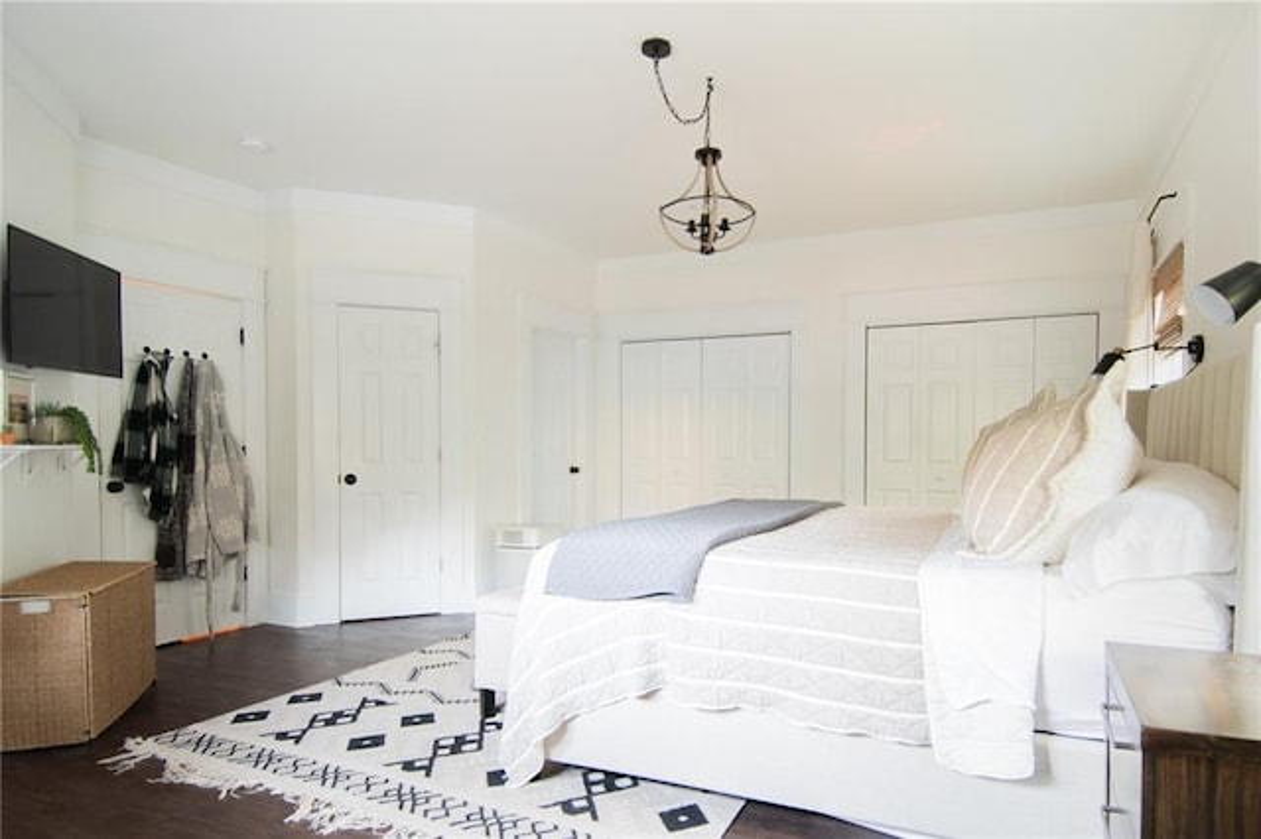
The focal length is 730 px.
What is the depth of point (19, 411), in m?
2.812
